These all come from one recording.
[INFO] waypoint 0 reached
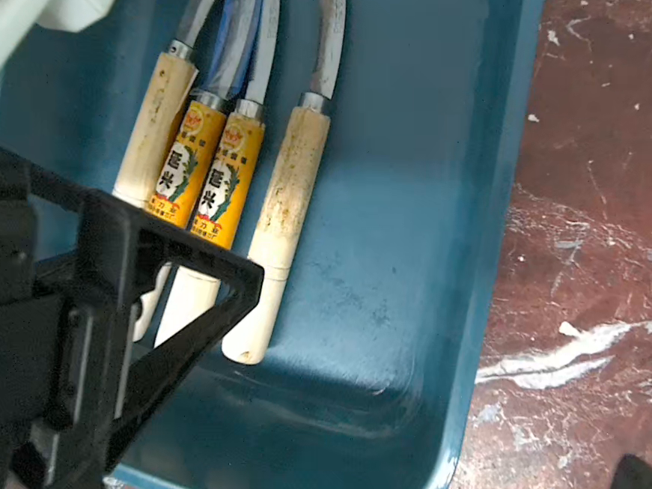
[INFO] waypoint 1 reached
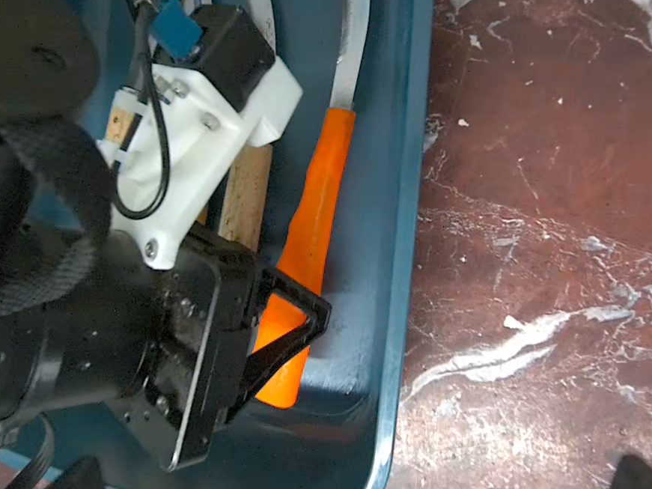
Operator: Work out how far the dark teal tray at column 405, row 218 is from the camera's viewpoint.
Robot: About 20 cm
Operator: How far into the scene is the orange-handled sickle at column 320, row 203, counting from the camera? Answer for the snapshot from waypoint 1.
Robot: About 26 cm
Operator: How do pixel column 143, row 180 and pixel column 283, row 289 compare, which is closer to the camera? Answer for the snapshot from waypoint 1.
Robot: Pixel column 143, row 180
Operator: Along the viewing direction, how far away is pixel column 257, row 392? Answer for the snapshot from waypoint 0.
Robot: About 29 cm
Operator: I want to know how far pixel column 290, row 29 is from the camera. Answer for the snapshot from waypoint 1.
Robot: About 29 cm
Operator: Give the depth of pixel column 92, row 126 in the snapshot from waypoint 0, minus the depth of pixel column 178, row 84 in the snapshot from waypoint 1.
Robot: 12 cm
